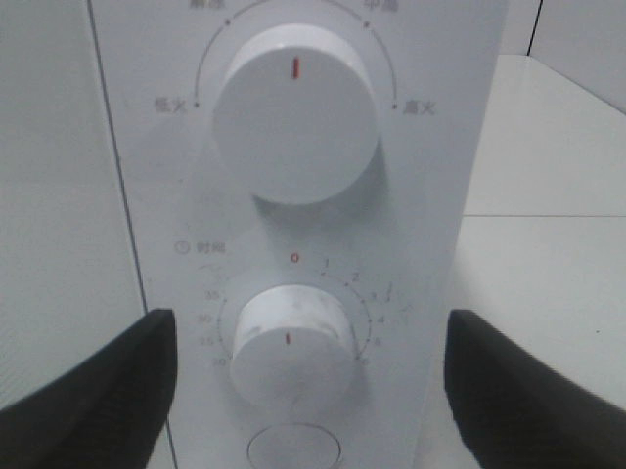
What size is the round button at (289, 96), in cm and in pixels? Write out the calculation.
True span ≈ 4.0 cm
Endpoints: (278, 27), (307, 202)
Span in the image = √((307 − 278)² + (202 − 27)²) = 177 px
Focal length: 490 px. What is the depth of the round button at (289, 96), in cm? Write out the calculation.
Depth = focal length × true span / span in the image = 490 × 4.0 / 177 = 11.1 cm
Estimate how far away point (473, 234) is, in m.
0.42
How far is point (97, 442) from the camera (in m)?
0.07
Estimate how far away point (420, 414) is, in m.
0.18
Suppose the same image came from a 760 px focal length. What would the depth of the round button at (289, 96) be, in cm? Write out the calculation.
Depth = focal length × true span / span in the image = 760 × 4.0 / 177 = 17.2 cm
